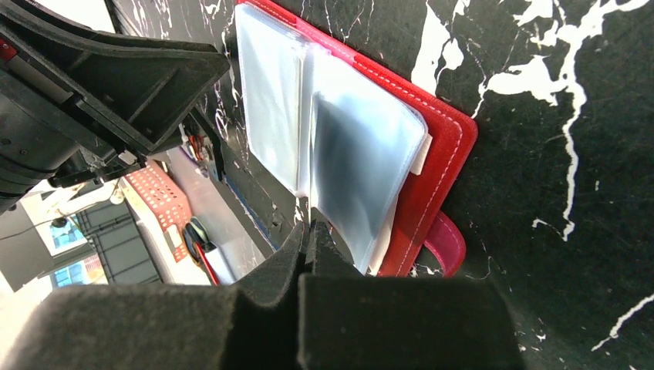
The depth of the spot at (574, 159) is 87 millimetres.
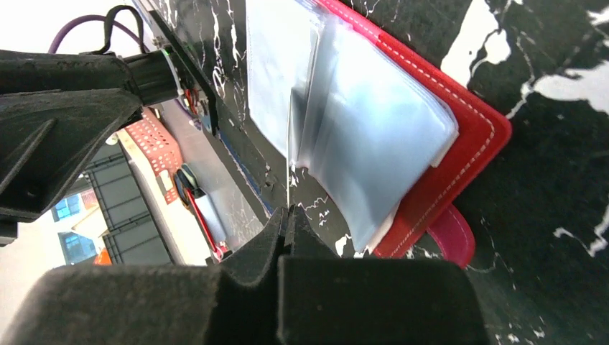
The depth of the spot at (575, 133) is 80 millimetres.
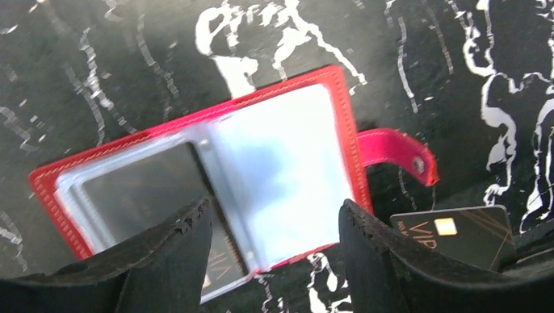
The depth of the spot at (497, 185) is 240 millimetres.
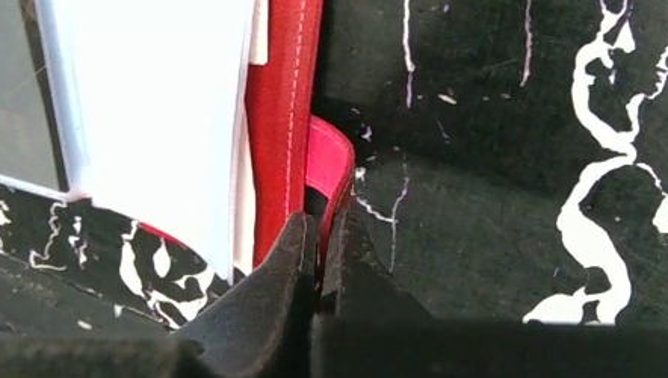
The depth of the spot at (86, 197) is 223 millimetres.
